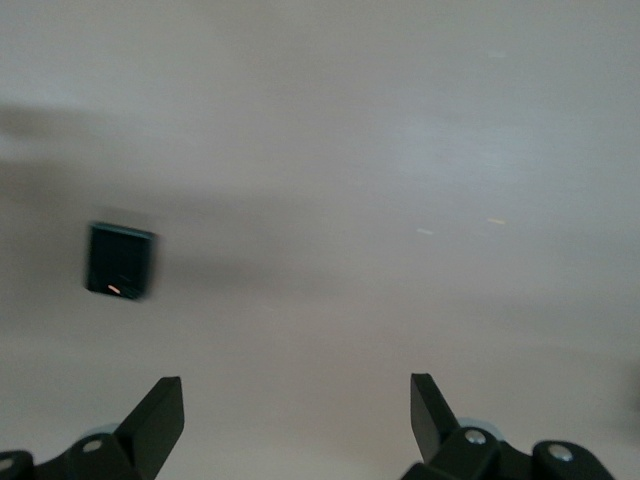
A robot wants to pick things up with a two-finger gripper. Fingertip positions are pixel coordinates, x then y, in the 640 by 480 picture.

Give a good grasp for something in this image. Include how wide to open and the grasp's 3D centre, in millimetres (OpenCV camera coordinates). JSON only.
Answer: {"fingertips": [[139, 301], [159, 231]], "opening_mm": 90, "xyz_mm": [-205, 30, 455]}

